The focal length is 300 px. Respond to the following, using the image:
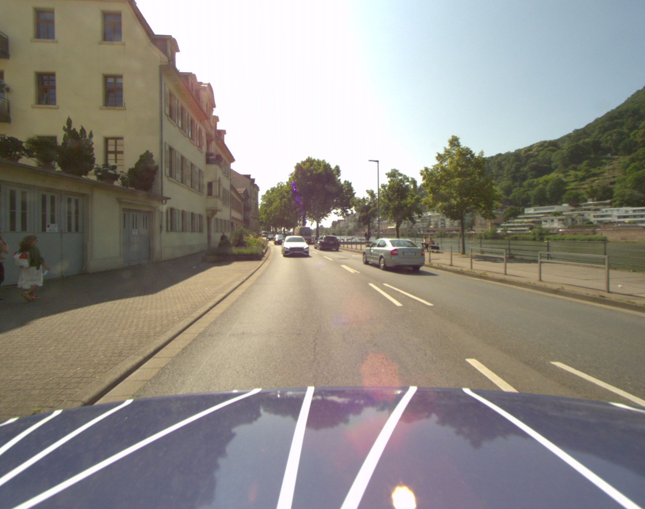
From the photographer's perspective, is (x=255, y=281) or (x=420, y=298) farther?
(x=255, y=281)

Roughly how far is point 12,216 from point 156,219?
7.22m

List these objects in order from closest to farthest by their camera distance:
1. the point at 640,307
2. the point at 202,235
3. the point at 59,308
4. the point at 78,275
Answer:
1. the point at 59,308
2. the point at 640,307
3. the point at 78,275
4. the point at 202,235

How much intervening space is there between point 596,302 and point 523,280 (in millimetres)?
3793

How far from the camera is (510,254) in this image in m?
17.5

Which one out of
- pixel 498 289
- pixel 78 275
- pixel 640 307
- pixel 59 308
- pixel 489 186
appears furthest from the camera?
pixel 489 186

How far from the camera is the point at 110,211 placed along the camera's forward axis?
499 inches

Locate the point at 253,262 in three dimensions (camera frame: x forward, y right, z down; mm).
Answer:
(17089, -3924, 450)

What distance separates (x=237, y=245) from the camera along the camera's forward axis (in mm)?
19708

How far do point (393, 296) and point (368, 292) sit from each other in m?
0.85

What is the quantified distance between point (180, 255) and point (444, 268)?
1620cm

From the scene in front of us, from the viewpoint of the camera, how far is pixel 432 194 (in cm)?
1941

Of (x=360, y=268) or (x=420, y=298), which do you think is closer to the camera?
(x=420, y=298)

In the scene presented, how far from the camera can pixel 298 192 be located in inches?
2075

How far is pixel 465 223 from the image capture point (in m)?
20.3

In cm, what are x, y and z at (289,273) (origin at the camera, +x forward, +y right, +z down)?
(1310, -141, 78)

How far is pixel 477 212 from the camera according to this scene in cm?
2019

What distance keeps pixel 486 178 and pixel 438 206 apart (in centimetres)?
325

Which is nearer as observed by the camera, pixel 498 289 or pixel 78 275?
pixel 498 289

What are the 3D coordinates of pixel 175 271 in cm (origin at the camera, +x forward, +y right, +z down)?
(1372, -674, 76)

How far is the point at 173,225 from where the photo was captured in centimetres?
1886

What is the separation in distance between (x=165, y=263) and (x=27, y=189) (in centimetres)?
829

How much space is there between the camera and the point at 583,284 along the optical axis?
421 inches
